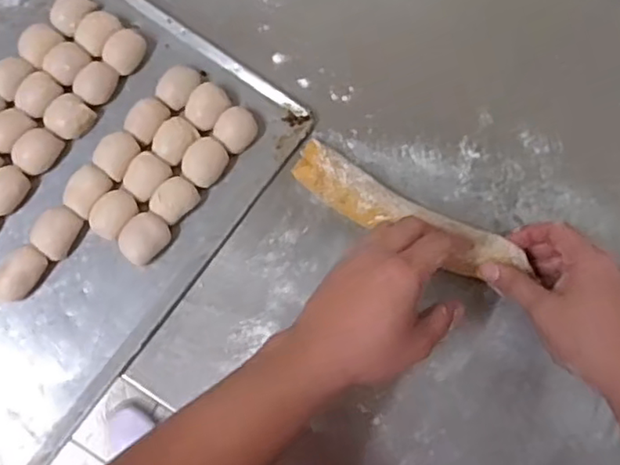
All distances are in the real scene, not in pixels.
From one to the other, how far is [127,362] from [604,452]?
0.414 m

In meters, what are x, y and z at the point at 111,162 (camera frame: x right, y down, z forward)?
(-0.193, -0.068, 0.584)

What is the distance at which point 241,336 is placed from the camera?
0.580 meters

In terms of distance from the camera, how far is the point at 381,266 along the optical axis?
453 millimetres

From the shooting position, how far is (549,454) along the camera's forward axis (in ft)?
1.903

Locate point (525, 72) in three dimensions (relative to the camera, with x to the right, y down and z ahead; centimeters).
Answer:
(25.5, -19.5, 76.4)

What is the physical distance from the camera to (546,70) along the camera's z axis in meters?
0.754

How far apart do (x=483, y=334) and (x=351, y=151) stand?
0.672ft

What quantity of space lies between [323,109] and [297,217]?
11.7cm

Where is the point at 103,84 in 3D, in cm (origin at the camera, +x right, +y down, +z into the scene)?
(-21.2, -15.1, 60.7)

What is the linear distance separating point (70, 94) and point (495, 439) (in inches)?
19.68

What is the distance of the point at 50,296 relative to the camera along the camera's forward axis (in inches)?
22.60

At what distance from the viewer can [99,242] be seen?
590 millimetres

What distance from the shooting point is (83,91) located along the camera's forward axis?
601mm

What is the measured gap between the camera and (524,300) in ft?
1.713

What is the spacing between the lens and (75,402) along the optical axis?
55.7cm

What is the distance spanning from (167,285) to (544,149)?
0.387 meters
